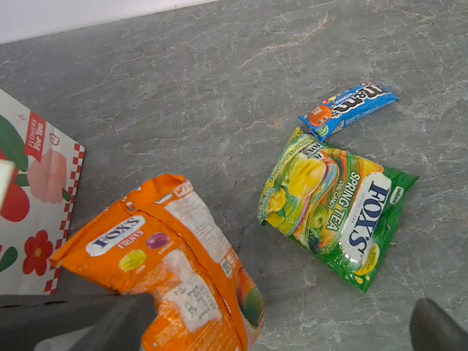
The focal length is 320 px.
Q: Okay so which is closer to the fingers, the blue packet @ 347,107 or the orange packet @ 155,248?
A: Comparing distances from the fingertips to the blue packet @ 347,107 and to the orange packet @ 155,248, the shorter one belongs to the orange packet.
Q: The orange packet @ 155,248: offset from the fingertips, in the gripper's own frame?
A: Using the gripper's own axes, the move from the fingertips to the orange packet @ 155,248 is 79 mm left, 72 mm down and 99 mm forward.
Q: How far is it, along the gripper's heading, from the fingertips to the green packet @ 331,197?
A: The approach depth from the fingertips to the green packet @ 331,197 is about 209 mm.
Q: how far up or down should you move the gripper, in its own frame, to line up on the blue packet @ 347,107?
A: For the arm to point straight at the blue packet @ 347,107, its up/down shift in the gripper's own frame is 57 mm down.
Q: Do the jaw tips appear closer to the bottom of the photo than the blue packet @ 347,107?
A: Yes.
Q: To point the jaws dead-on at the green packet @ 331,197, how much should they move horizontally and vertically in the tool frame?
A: To center the green packet @ 331,197 on the tool axis, the gripper moves 63 mm right and 116 mm down.
